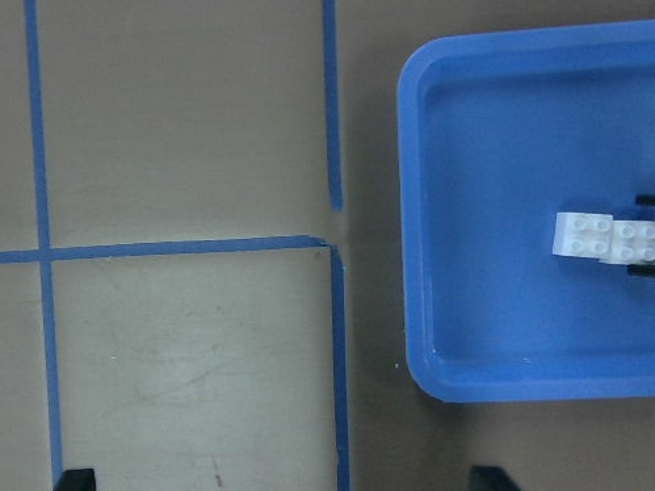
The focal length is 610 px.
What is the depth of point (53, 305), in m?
0.505
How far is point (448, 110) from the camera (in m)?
0.465
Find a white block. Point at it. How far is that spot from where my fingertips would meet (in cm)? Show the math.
Where the fingertips would meet: at (285, 473), depth ≈ 16.0 cm
White block: at (583, 234), depth ≈ 44.6 cm
Ahead = object depth − fingertip depth = 44.6 − 16.0 = 28.6 cm
Right of the fingertips ≈ 24.0 cm
Down from the fingertips ≈ -7.2 cm
Distance = √(ahead² + right² + down²) = √(28.6² + 24.0² + (-7.2)²) = 38.0 cm
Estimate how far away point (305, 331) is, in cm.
48.8
